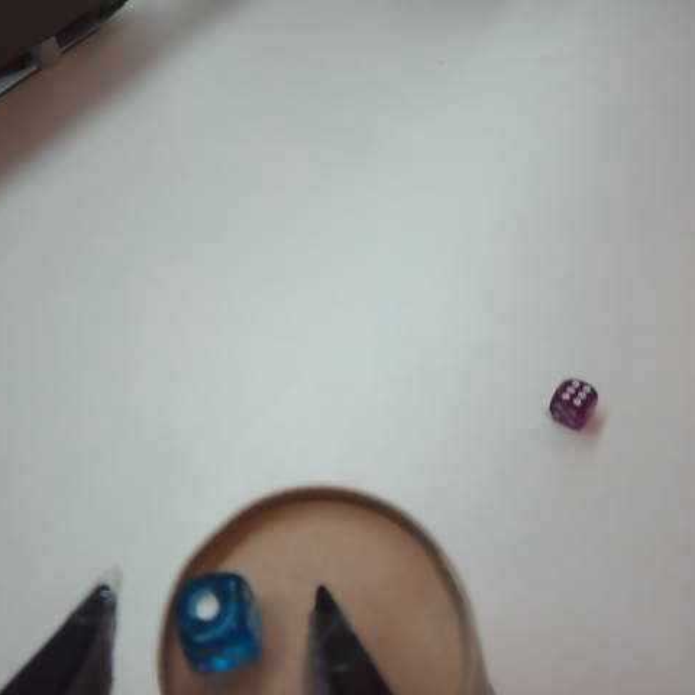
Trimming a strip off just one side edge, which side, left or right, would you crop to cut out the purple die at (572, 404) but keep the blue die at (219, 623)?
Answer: right
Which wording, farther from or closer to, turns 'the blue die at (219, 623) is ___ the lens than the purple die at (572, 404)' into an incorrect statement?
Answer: farther from
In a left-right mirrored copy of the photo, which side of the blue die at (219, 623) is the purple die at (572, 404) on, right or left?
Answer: left
